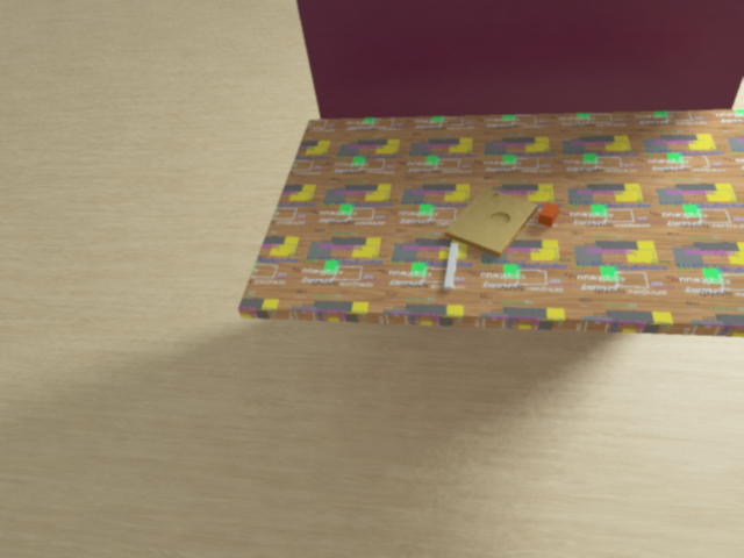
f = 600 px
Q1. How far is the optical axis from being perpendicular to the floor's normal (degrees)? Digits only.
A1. 46

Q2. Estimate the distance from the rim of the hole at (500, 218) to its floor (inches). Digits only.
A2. 0.2

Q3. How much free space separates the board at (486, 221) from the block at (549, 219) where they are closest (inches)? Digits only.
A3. 0.6

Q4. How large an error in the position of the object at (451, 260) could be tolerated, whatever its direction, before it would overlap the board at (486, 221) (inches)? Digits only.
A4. 0.5

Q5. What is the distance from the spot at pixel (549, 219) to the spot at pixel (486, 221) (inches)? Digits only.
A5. 4.6

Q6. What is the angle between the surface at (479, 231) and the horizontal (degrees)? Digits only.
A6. 0

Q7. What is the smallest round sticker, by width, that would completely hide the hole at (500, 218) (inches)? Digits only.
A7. 1.5

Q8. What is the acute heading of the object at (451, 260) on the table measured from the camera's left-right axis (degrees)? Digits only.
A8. 79

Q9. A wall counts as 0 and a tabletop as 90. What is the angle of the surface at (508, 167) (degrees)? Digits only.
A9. 90

